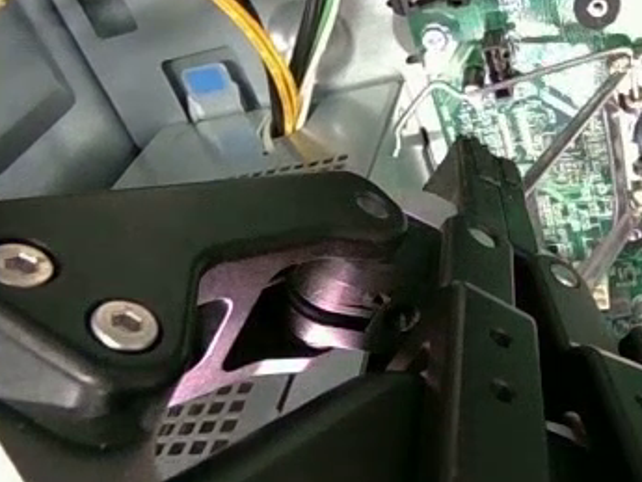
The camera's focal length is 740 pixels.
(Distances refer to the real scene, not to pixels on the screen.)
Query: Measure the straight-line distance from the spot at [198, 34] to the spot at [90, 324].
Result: 17.3 cm
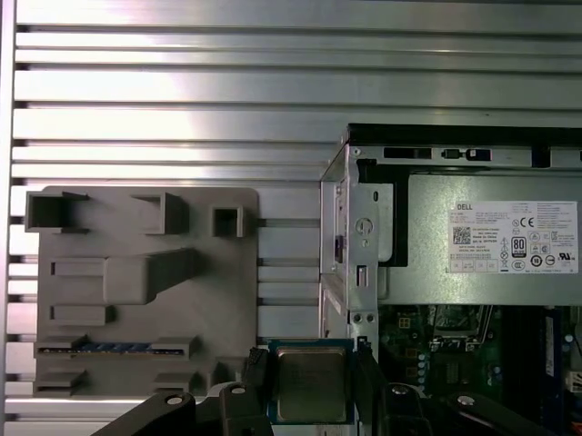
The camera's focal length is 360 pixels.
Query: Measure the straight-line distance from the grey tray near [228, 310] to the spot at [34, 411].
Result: 22.1 cm
